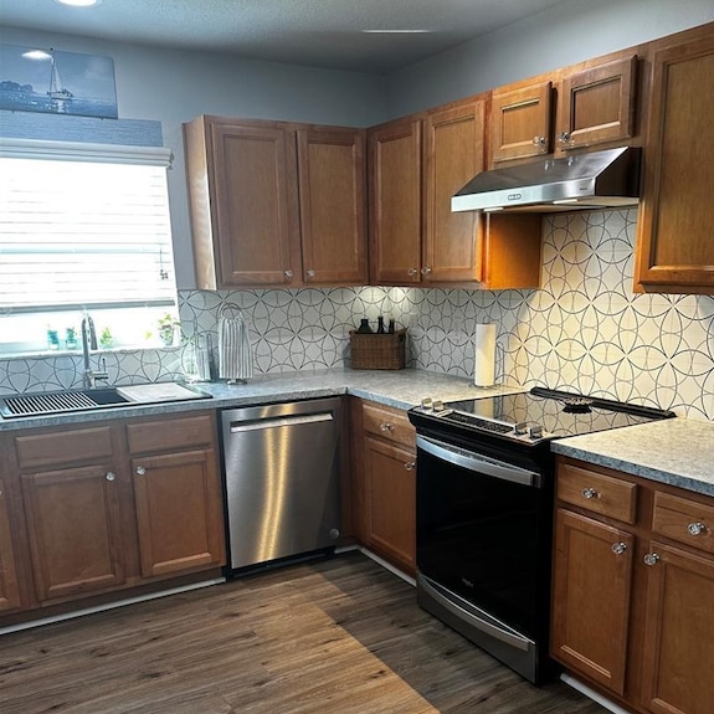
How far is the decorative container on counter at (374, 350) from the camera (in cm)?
427.3
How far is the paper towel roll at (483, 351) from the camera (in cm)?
358.6
